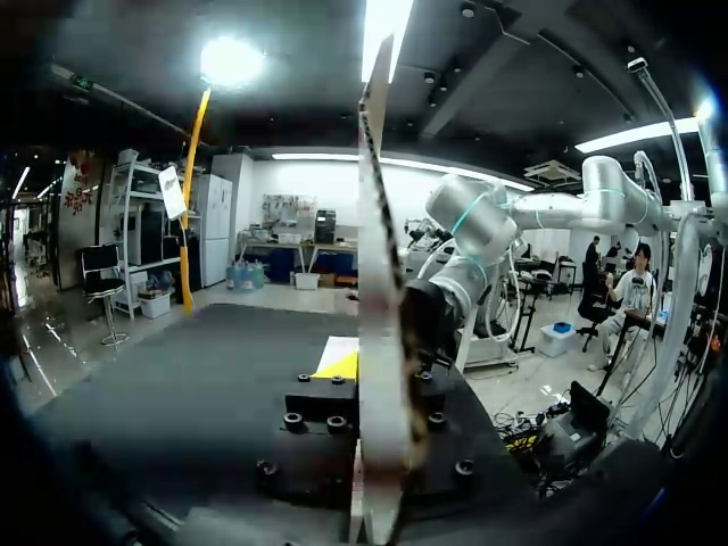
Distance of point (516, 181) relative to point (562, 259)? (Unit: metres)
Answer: About 2.230 m
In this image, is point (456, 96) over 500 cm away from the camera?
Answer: No
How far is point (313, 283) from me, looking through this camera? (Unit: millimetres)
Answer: About 4173 mm
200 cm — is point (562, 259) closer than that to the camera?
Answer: No
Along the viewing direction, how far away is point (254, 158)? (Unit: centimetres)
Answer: About 463.9 cm
